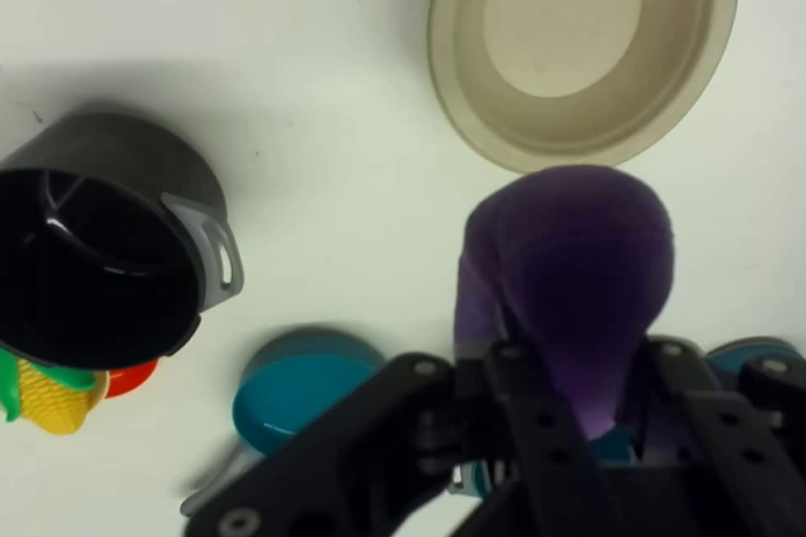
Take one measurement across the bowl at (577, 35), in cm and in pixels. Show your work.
Physical span ≈ 15.2 cm
Opposite edges: (430, 61), (718, 61)
Span in pixels = 718 − 430 = 288 px
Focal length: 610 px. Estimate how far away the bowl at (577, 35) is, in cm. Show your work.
Depth = focal length × physical span ÷ span in pixels = 610 × 15.2 ÷ 288 = 32.2 cm
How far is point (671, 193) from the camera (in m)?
0.405
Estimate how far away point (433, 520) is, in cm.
55.8
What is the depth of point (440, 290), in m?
0.422
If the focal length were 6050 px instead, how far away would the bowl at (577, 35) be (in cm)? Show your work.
Depth = focal length × physical span ÷ span in pixels = 6050 × 15.2 ÷ 288 = 319.3 cm
